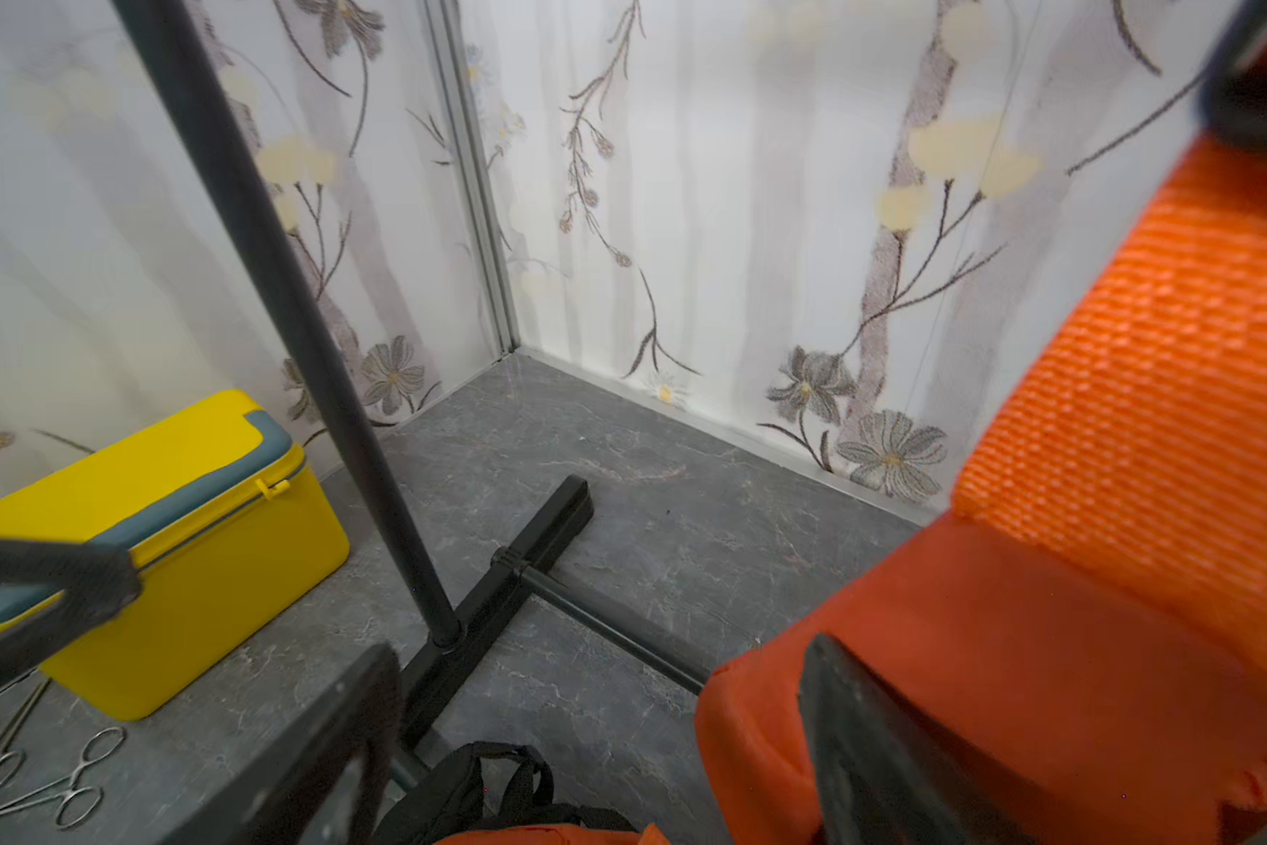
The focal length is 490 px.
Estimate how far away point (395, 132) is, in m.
0.637
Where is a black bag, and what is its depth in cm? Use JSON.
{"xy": [438, 810], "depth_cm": 29.6}
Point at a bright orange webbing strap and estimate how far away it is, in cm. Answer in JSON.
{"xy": [1171, 454], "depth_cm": 6.9}
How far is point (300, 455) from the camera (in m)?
0.453
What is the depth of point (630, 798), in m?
0.345
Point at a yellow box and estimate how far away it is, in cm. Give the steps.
Location: (205, 494)
Edge pixels: (109, 447), (225, 653)
Span in the image = sqrt((225 - 109)^2 + (653 - 447)^2) = 236 px
True span ≈ 20.4 cm
Depth = focal length * true span / span in the image = 490 * 20.4 / 236 = 42.4 cm
